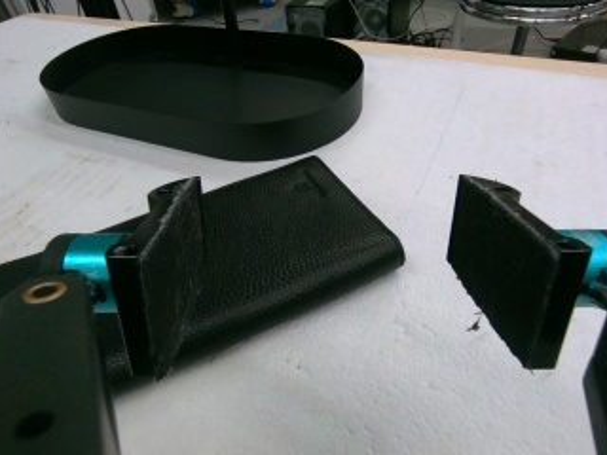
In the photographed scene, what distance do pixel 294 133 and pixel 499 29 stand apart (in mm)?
2210

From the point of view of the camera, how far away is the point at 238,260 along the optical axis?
0.195m

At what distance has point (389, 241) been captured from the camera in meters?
0.194

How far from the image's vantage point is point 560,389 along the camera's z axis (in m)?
0.156

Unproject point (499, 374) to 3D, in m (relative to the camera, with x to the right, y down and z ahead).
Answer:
(0.077, 0.058, 0.162)

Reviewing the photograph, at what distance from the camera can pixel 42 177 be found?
0.292 m

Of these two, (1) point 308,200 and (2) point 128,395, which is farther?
(1) point 308,200

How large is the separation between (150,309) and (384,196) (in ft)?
0.617

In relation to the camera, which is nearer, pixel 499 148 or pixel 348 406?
pixel 348 406

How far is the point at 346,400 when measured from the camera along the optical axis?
159 millimetres

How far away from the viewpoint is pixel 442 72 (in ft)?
1.182

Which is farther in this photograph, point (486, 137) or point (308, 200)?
point (486, 137)

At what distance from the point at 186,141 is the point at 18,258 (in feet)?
0.425

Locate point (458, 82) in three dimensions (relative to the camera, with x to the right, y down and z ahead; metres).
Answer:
(0.128, -0.121, 0.344)

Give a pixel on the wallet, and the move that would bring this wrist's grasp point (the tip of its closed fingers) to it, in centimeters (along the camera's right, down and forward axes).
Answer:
[293, 236], offset (-1.2, -0.2, 9.1)

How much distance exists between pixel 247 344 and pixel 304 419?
0.042 metres

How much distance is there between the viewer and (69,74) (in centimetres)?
39.6

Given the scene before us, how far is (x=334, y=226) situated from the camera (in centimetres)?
20.5
